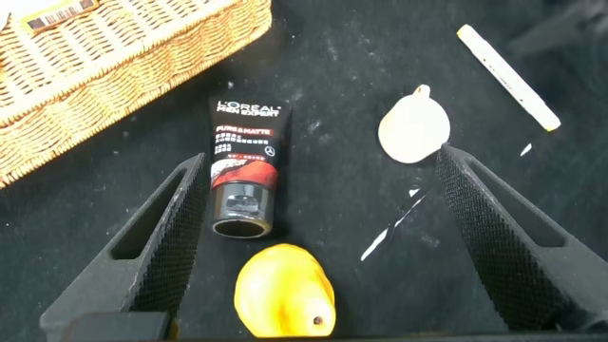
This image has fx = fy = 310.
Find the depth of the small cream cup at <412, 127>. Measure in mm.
274 millimeters.

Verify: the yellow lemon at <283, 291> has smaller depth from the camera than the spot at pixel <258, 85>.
Yes.

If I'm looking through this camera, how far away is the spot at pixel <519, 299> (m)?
0.077 meters.

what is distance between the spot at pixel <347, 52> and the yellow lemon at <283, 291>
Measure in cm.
25.1 centimeters.

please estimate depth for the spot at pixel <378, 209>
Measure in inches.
11.1 inches.

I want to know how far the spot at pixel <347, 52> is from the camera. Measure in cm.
32.7 centimeters.

